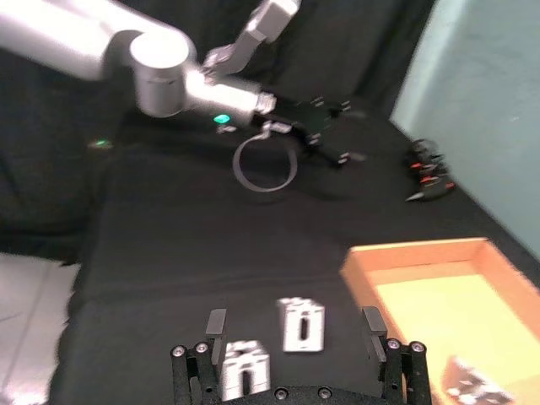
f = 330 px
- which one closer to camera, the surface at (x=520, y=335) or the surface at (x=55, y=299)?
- The surface at (x=520, y=335)
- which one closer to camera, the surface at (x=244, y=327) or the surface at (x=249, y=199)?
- The surface at (x=244, y=327)
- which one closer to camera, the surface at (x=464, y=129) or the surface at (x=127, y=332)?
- The surface at (x=127, y=332)
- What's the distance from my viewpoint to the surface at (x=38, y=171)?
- Approx. 0.989 m
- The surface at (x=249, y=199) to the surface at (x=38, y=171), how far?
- Approx. 0.856 m
